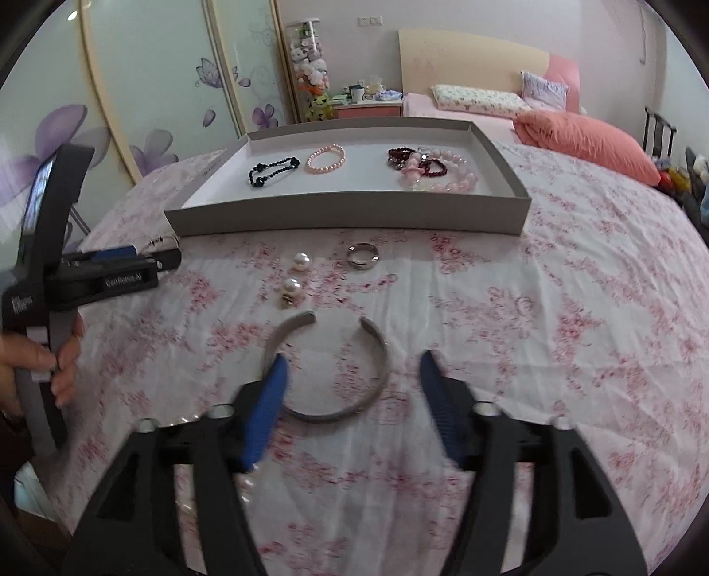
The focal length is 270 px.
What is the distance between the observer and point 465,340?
13.8 cm

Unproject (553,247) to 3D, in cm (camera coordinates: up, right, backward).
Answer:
(3.2, 15.9, -17.4)

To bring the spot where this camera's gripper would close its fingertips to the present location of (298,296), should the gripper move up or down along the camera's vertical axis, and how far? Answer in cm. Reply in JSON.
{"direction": "up", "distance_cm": 3.1}

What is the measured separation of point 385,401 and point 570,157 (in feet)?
1.484

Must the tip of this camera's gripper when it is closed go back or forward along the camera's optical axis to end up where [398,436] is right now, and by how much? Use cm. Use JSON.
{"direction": "back", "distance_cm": 1.8}

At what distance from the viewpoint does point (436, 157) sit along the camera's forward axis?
26.0 cm

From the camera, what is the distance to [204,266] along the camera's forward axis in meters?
0.201

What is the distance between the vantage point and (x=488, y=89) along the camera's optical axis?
4.688ft

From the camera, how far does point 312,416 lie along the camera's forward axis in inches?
4.70

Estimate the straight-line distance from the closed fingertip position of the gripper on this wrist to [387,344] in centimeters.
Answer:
2.2

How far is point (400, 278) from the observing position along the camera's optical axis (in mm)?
170

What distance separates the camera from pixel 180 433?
0.063m

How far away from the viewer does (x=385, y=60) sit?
4.859ft

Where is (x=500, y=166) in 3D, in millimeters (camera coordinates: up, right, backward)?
(115, 139, -215)

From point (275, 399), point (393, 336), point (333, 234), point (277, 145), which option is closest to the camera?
point (275, 399)

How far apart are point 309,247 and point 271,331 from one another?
7.3cm

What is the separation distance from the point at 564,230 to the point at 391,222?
0.159 meters

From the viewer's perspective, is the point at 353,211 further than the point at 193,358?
Yes

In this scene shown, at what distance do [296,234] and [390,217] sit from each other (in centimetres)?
7.4

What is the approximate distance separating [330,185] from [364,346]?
0.571 ft

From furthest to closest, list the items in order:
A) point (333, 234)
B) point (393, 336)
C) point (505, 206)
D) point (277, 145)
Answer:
point (277, 145) → point (333, 234) → point (505, 206) → point (393, 336)

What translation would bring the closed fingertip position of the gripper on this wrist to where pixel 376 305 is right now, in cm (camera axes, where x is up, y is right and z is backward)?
(2.6, 1.2, -3.1)

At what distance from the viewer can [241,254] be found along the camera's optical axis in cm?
20.4

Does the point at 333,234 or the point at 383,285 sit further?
the point at 333,234

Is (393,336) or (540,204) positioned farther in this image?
(540,204)

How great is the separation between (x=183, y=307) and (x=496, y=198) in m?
0.238

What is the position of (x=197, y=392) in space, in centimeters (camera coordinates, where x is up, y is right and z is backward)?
(-6.1, -9.1, -13.2)
